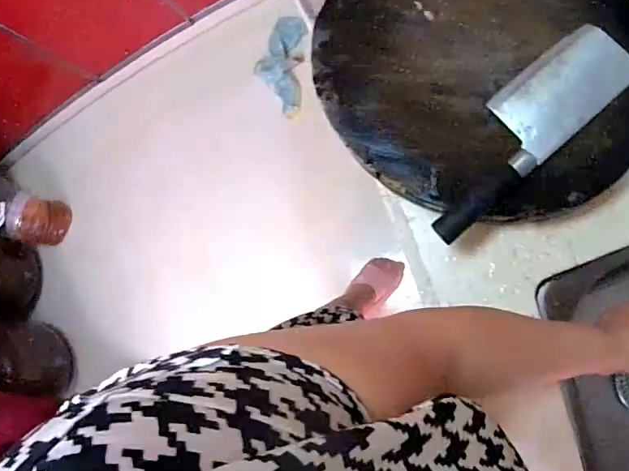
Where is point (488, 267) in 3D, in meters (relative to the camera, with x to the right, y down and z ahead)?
(0.180, 0.029, 0.495)

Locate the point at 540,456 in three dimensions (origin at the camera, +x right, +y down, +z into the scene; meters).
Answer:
(0.225, 0.210, 0.418)

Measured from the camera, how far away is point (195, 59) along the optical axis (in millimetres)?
1657

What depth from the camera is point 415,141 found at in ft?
1.594

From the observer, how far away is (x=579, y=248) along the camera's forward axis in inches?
18.24

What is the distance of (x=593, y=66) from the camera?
0.443m

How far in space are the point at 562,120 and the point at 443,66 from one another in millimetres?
133

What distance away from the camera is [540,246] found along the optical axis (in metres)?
0.478

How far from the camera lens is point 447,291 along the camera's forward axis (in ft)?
1.658

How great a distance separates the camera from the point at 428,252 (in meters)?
0.509

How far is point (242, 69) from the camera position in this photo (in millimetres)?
1652

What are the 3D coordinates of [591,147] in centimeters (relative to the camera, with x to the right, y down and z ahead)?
(27.4, -9.8, 43.8)

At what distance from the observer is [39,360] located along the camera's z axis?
137.5cm
